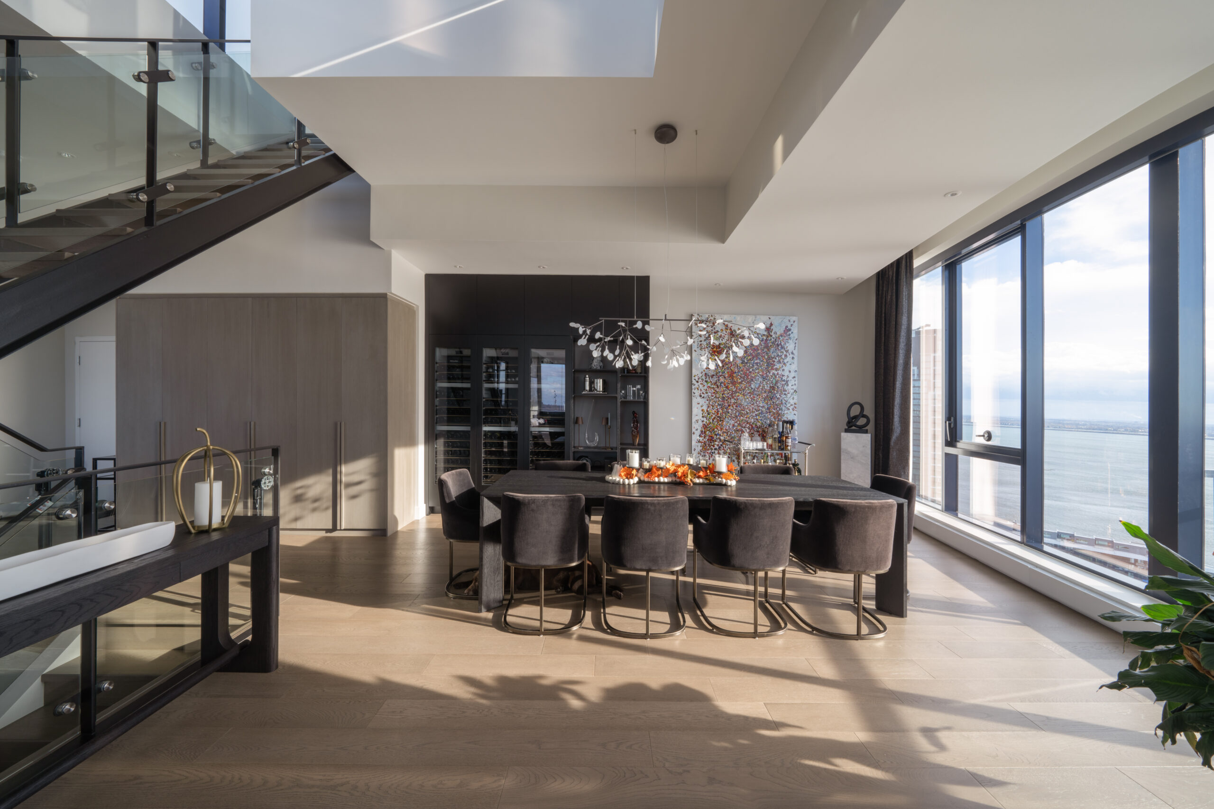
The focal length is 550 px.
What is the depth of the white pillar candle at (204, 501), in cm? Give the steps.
Opposite edges: (206, 481), (205, 526)
True size ~ 20.0 cm
Apparent size = sqrt((206 - 205)**2 + (526 - 481)**2) = 45 px
Depth = focal length * true size / apparent size = 550 * 20.0 / 45 = 244.4 cm
